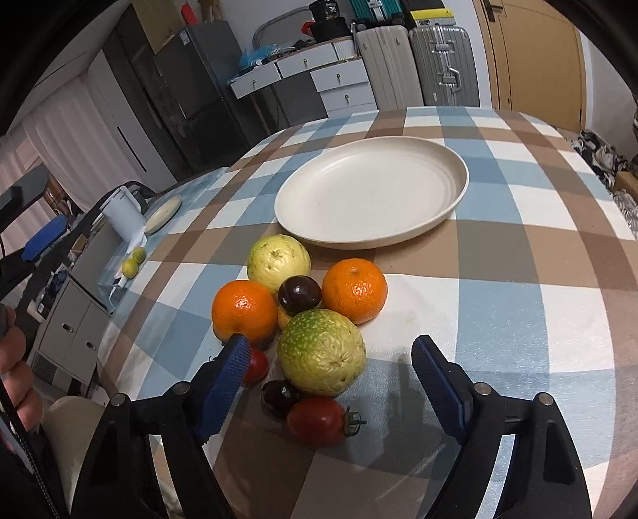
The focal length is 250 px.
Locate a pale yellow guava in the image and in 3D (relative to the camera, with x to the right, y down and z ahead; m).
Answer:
[278,262], at (-0.037, -0.010, 0.171)

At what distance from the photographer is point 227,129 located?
1876 millimetres

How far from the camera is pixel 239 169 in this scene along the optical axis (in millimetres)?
493

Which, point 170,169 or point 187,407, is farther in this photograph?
point 170,169

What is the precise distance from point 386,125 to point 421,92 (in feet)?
4.09

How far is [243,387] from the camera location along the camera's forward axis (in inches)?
6.38

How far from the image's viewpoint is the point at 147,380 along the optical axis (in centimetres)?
19.3

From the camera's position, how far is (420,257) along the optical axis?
0.615 ft

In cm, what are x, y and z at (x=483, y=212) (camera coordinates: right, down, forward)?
(14.6, -6.1, 19.6)

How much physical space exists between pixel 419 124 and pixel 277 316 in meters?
0.42

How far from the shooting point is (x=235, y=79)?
143.7 centimetres

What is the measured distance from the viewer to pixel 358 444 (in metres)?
0.12

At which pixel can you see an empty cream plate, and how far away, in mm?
[371, 196], 254 mm

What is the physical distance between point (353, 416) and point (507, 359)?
4.00 inches

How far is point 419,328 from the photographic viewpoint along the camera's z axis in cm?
15.2

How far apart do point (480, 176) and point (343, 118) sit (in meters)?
0.42

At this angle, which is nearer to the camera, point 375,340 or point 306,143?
point 375,340

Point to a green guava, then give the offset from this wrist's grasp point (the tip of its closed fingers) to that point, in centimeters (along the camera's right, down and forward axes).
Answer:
(321, 351), offset (-0.5, 0.0, -1.5)

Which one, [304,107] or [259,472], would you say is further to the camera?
[304,107]

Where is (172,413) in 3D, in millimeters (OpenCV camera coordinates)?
(-49, 42, 55)
